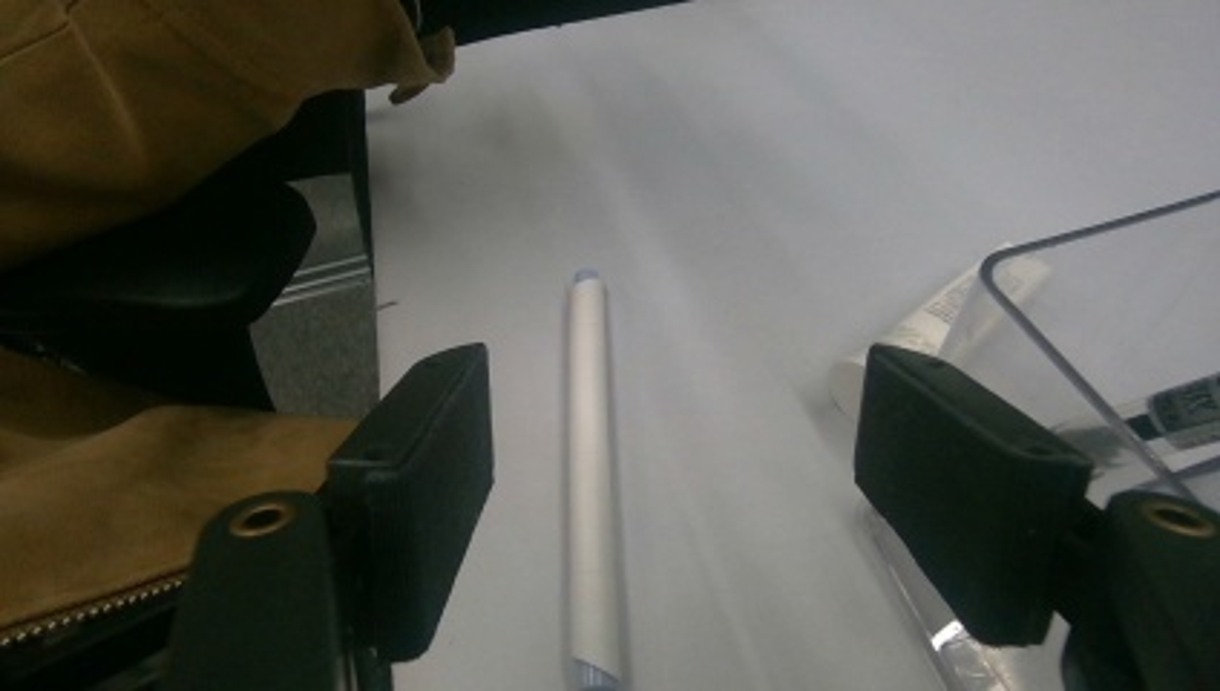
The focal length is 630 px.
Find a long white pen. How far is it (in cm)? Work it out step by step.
Location: (597, 476)
Opposite edges: (565, 482), (617, 480)
Size in pixels = √((617 - 565)² + (482 - 480)²) = 52 px
True size ≈ 1.6 cm
Depth = focal length · true size / size in pixels = 630 · 1.6 / 52 = 19.4 cm
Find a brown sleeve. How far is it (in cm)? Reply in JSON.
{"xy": [156, 119], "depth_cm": 23.1}
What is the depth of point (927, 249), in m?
0.252
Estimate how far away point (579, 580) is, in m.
0.173
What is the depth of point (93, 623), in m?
0.171
